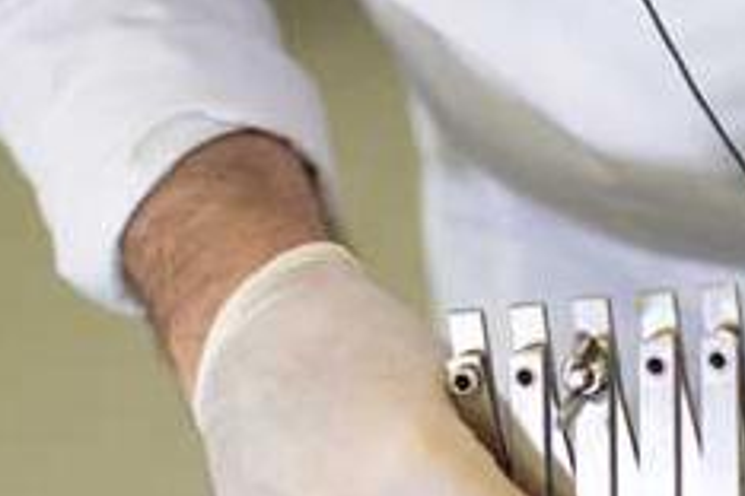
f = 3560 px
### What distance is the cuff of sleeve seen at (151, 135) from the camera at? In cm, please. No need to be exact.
108 cm.

